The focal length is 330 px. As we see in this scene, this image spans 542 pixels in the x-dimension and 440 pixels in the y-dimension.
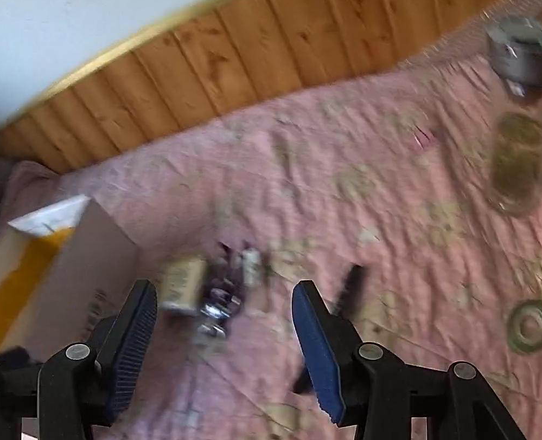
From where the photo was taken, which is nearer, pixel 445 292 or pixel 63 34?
pixel 445 292

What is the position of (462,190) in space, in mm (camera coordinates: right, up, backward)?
(218, 29, -332)

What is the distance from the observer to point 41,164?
774 mm

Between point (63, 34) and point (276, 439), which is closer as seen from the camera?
point (276, 439)

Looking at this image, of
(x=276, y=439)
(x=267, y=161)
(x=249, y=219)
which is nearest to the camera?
(x=276, y=439)

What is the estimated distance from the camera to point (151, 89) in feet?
1.966

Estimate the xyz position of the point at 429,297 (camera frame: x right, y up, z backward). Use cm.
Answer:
(14.7, -7.1, -27.7)

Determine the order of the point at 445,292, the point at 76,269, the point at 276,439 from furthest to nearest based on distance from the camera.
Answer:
the point at 76,269, the point at 445,292, the point at 276,439

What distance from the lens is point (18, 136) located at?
69.8cm

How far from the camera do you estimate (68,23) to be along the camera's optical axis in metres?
0.484

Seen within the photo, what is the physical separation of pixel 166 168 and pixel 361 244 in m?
0.400

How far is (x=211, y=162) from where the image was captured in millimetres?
553

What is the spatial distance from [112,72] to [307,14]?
0.397m

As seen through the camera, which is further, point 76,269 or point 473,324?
point 76,269

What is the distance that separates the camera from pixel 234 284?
0.360 meters

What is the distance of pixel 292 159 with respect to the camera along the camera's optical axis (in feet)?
1.567

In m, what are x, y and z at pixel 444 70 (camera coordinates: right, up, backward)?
(0.312, 0.250, -0.483)

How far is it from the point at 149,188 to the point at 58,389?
21.58 inches

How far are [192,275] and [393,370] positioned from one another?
31.5 centimetres

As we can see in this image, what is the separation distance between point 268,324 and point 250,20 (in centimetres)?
47.2

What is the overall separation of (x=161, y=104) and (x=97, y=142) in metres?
0.216

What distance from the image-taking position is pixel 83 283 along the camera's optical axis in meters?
0.344

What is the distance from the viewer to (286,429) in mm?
243
